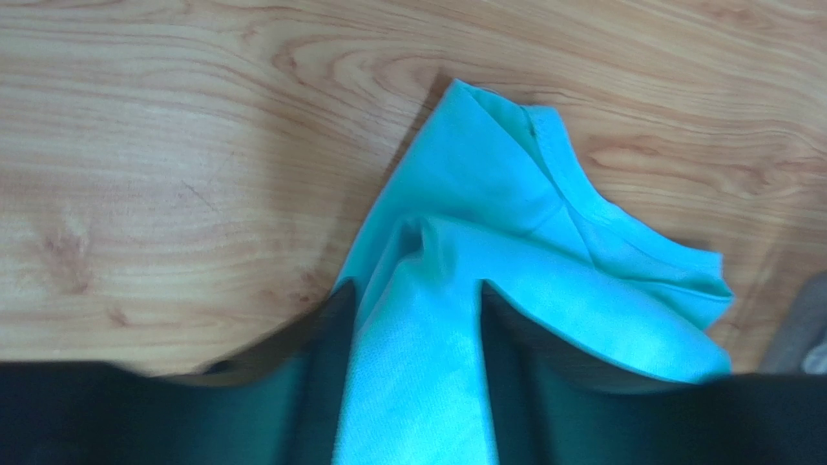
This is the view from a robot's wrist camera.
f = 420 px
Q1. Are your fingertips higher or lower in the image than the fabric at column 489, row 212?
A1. lower

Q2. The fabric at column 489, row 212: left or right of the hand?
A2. right

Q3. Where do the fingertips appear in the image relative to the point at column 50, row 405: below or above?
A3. above

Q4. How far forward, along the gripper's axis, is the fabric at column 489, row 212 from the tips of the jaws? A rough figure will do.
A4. 0.06 meters

